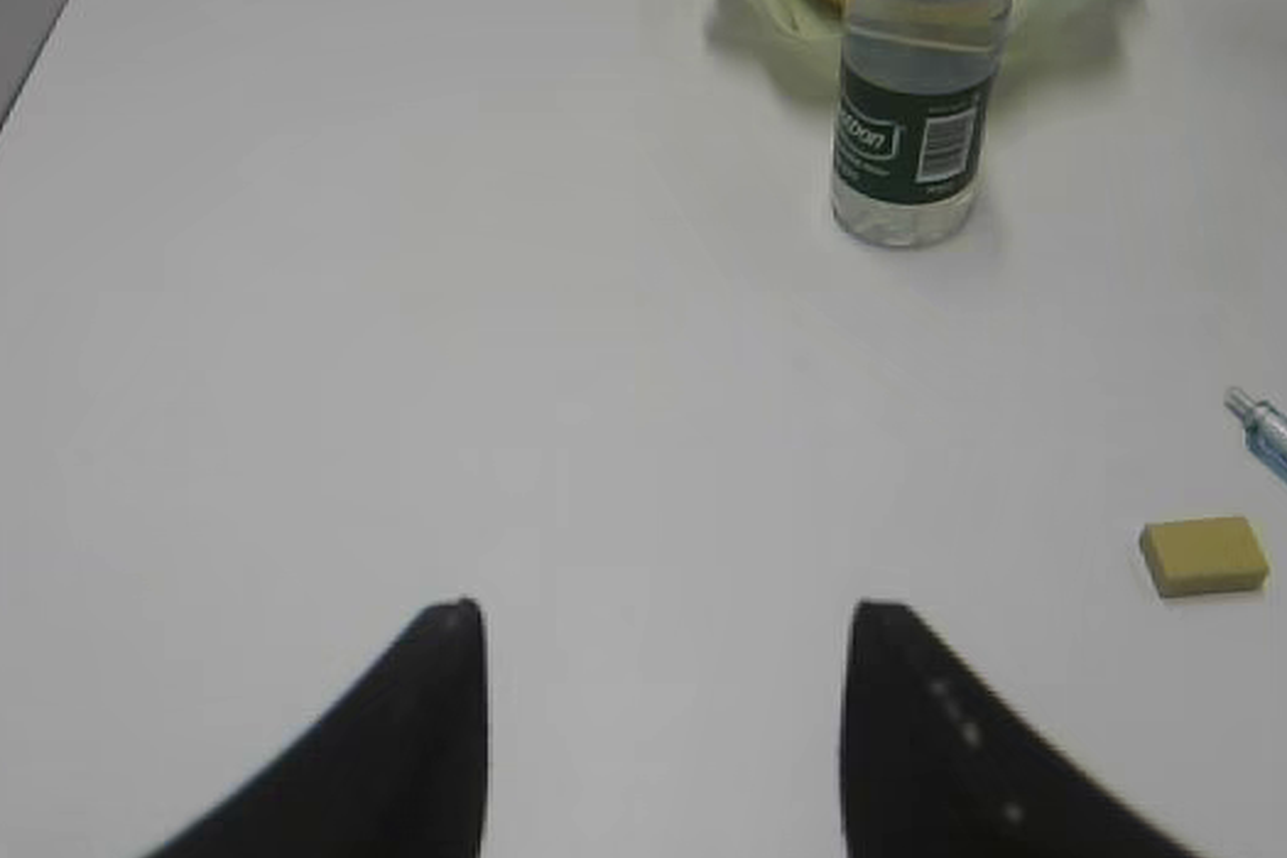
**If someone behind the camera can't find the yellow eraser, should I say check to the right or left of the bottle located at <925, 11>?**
right

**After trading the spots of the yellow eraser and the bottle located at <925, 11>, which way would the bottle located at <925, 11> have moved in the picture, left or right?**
right

